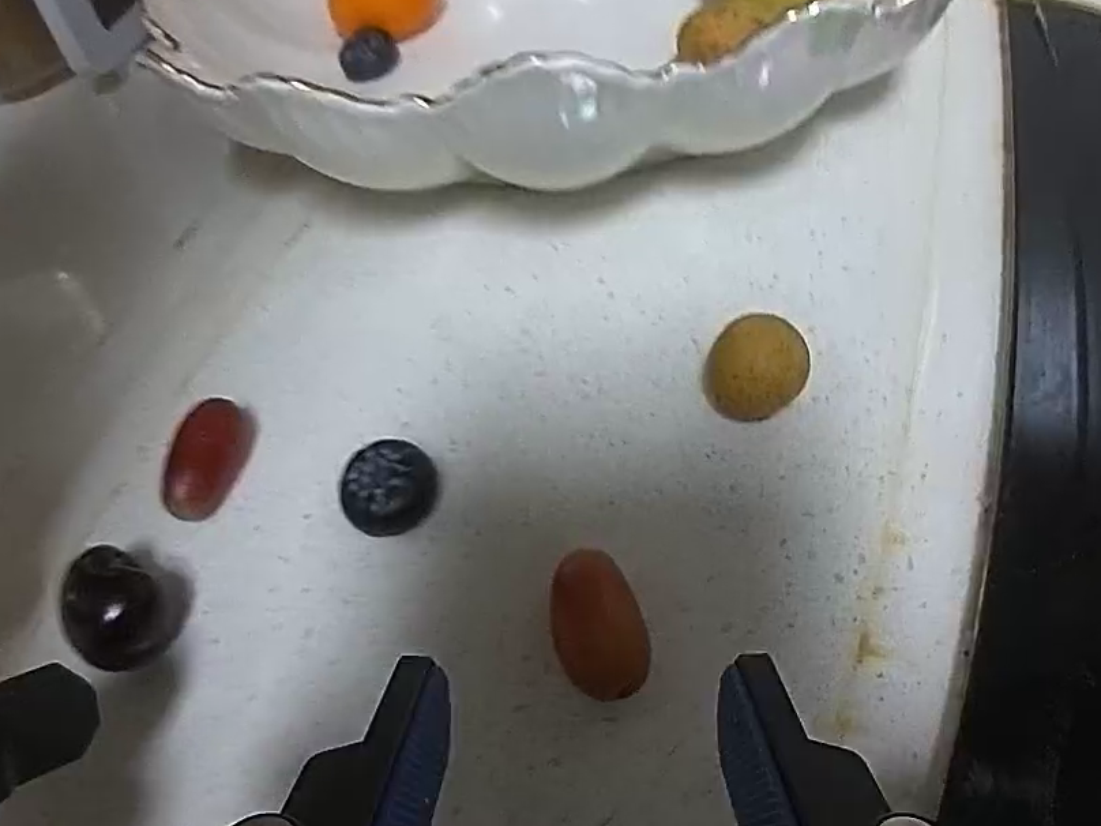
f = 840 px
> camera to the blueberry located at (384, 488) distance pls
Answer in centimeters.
17.4 centimeters
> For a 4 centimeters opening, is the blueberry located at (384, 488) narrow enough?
yes
